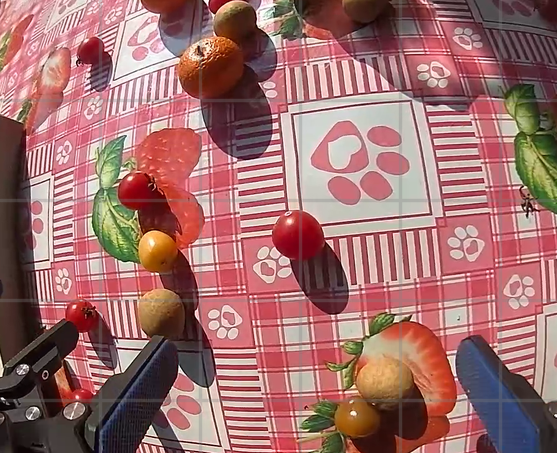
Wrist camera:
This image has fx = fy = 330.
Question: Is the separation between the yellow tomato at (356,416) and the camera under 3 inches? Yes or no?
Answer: No

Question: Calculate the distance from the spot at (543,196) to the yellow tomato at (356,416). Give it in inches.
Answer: 5.9

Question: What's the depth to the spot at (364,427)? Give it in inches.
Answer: 5.1

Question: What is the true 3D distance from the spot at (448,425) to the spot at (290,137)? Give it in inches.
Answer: 7.0

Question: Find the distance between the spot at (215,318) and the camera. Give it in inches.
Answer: 6.7

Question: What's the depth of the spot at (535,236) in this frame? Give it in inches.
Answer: 5.4

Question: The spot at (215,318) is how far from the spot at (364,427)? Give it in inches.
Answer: 3.7

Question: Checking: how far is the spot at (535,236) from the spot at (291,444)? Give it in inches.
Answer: 6.9

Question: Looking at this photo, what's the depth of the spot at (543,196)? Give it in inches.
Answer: 5.3

